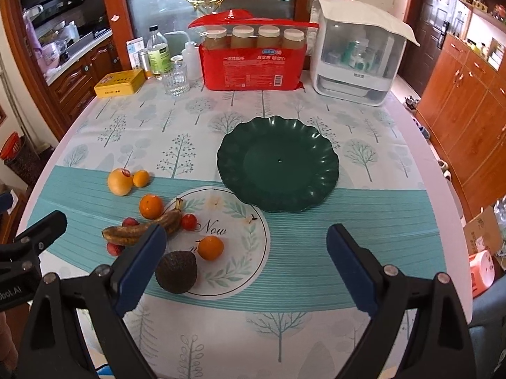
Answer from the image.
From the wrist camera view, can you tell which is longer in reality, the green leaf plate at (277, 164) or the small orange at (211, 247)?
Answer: the green leaf plate
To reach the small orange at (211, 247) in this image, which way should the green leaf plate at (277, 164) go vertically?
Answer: down
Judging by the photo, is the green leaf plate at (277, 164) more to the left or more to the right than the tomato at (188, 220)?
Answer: right
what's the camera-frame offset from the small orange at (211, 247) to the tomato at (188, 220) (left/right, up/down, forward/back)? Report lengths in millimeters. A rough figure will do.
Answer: 44mm to the left / 30mm up / 39mm forward
